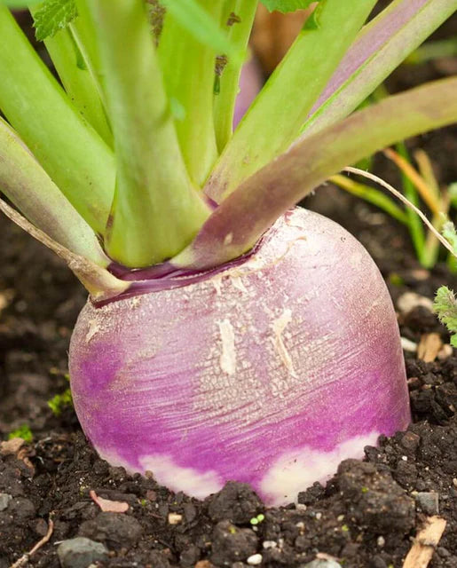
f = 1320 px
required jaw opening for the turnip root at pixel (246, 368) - 9.5 centimetres
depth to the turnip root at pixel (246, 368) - 37.2 centimetres
